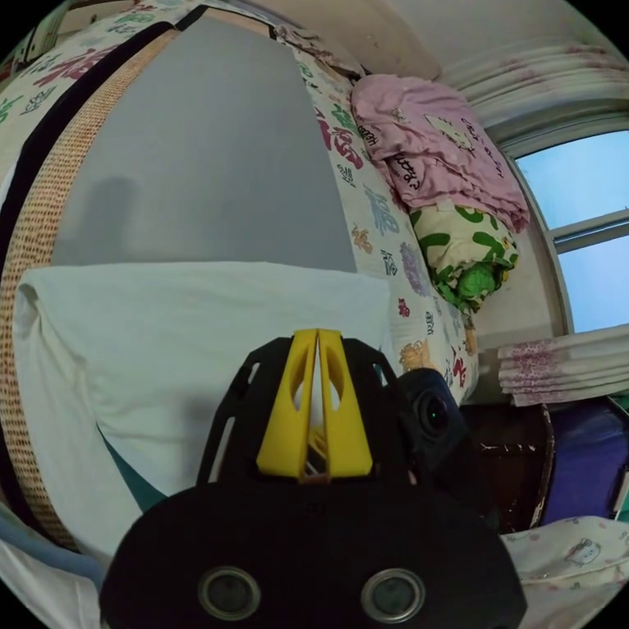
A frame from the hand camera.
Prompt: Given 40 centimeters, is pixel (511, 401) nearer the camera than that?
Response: nope

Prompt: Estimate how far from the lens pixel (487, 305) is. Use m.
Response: Roughly 0.982 meters from the viewpoint.

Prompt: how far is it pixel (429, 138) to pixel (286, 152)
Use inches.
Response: About 23.1 inches, straight-line.

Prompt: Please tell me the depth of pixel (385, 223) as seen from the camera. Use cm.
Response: I'd estimate 54.9 centimeters.

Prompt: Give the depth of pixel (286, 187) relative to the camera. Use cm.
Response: Roughly 32.9 centimeters from the viewpoint.

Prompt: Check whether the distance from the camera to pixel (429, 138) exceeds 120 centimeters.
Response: nope

